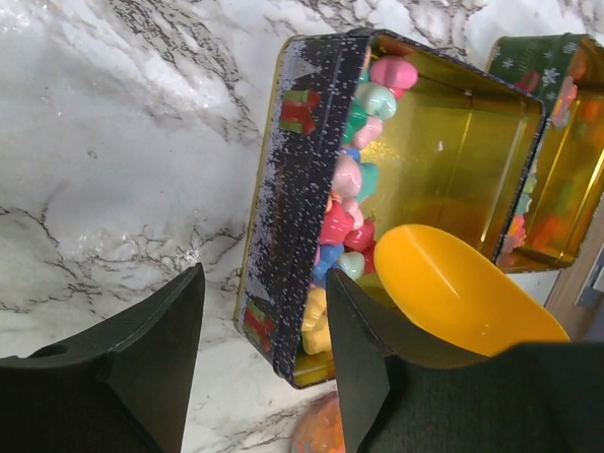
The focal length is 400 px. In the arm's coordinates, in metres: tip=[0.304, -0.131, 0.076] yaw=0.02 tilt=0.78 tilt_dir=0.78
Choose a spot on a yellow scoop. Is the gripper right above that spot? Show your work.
Yellow scoop: at (440, 281)
Going straight down, the gripper lands at: (193, 226)
Offset right in the picture ≈ 0.120 m
Offset up in the picture ≈ -0.040 m
Picture right, in the arm's axes = (cos(yaw), sin(yaw)) = (cos(0.02), sin(0.02)) = (1.000, 0.020)
Picture up, in the arm's axes = (-sin(yaw), cos(yaw)) = (-0.020, 1.000)
Move = offset right · picture right + offset up · picture up = 0.120 · (1.000, 0.020) + (-0.040) · (-0.020, 1.000) = (0.121, -0.038) m
New position = tip + move = (0.304, -0.131) + (0.121, -0.038) = (0.425, -0.169) m
Distance to move = √(0.121² + (-0.038)²) = 0.127 m
Lined up (within 0.02 m)? 0.127 ≥ 0.02, so no
